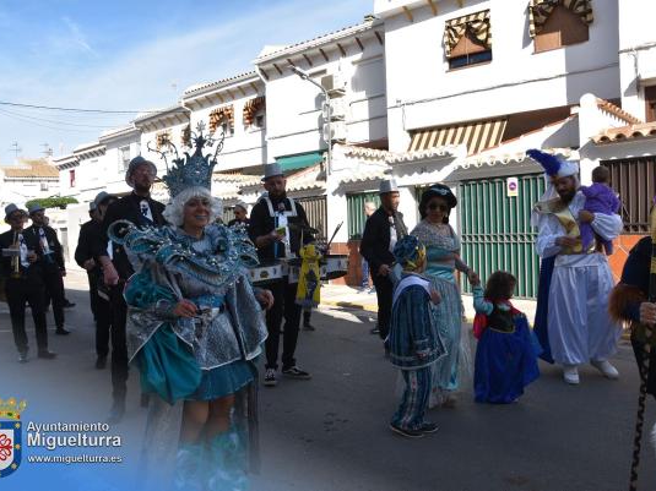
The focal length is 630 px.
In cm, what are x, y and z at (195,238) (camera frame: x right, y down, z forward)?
(-75, -4, 356)

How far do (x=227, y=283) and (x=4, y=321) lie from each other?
1020cm

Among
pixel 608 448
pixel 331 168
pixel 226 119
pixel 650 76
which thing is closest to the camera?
pixel 608 448

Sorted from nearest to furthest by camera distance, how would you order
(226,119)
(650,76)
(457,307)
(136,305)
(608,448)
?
1. (136,305)
2. (608,448)
3. (457,307)
4. (650,76)
5. (226,119)

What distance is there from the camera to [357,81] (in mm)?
20983

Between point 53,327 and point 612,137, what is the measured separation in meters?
10.1

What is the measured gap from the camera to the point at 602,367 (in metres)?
6.14

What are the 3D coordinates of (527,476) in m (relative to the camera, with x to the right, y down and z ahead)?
(1.24, 1.44, 3.90)

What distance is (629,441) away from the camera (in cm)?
442

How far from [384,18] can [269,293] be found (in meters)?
17.0

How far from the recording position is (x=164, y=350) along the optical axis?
10.6 feet

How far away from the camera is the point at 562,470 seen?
3973mm

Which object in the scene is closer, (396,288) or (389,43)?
(396,288)

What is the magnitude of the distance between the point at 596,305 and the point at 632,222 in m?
5.51

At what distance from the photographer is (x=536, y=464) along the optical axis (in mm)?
4081

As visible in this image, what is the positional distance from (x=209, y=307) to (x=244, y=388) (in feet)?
1.81

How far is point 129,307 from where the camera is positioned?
335 cm

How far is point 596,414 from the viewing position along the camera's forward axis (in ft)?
16.6

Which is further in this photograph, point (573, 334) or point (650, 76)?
point (650, 76)

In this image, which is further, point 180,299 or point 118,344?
point 118,344

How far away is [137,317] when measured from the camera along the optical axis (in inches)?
129

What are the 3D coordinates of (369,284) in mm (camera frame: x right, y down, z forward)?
(980, 922, 14741)

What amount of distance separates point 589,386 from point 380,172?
9559 mm
